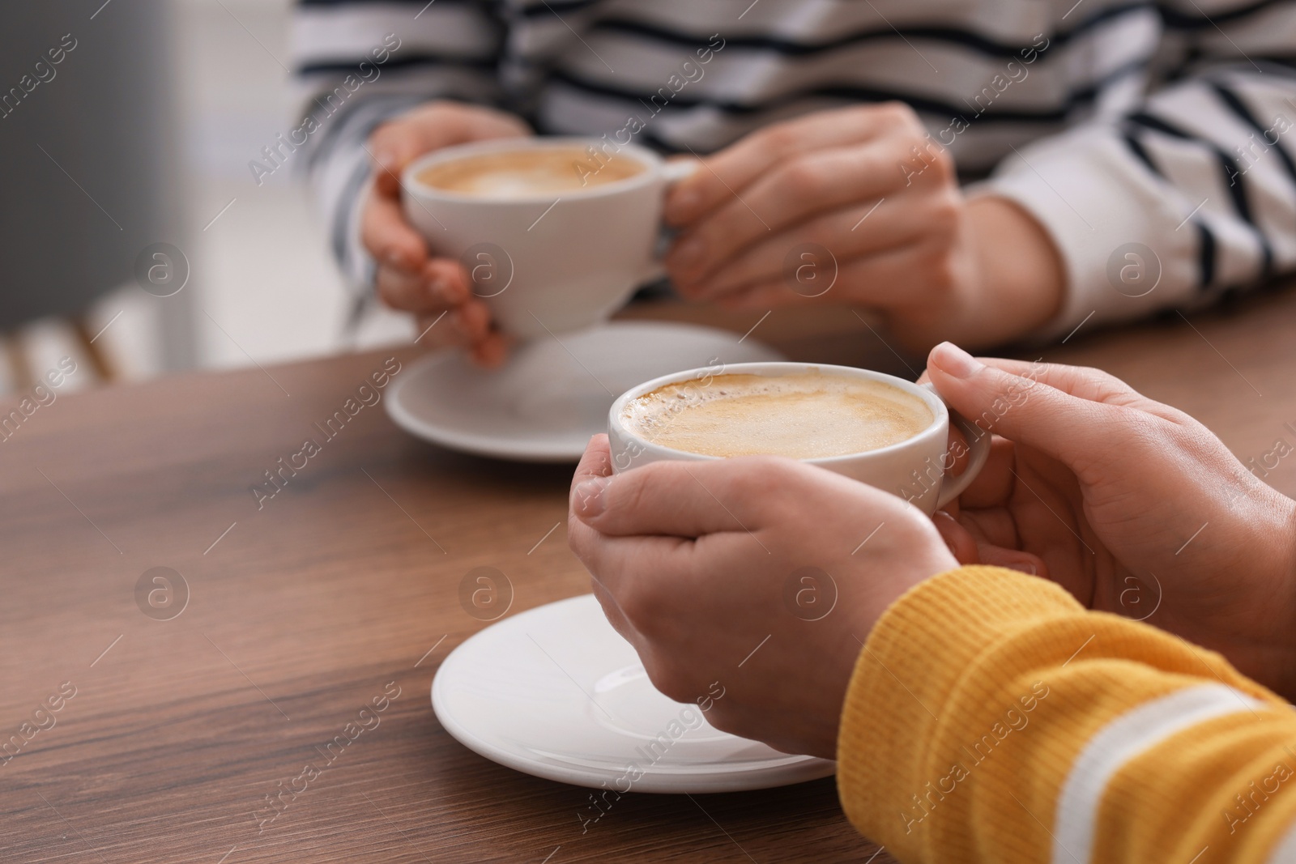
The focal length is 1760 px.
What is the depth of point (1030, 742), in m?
0.44
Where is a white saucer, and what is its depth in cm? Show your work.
Position in the image: (591, 712)
Opposite edges: (447, 661), (829, 773)
Apparent size = sqrt((829 - 447)^2 + (773 - 661)^2) = 398 px
Physical size ≈ 11.9 cm
Depth = focal length * physical size / apparent size = 1760 * 11.9 / 398 = 52.6 cm
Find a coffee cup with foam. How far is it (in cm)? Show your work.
Position in the image: (803, 425)
Opposite edges: (613, 404), (989, 443)
Apparent size = sqrt((989 - 613)^2 + (443 - 404)^2) = 378 px
Physical size ≈ 11.2 cm
Depth = focal length * physical size / apparent size = 1760 * 11.2 / 378 = 52.1 cm
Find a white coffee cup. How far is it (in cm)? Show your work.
Position in the image: (867, 466)
Opposite edges: (611, 410), (986, 456)
Apparent size = sqrt((986 - 611)^2 + (456 - 410)^2) = 378 px
Physical size ≈ 10.7 cm
Depth = focal length * physical size / apparent size = 1760 * 10.7 / 378 = 49.8 cm
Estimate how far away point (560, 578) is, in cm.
62.8
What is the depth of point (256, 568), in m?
0.65
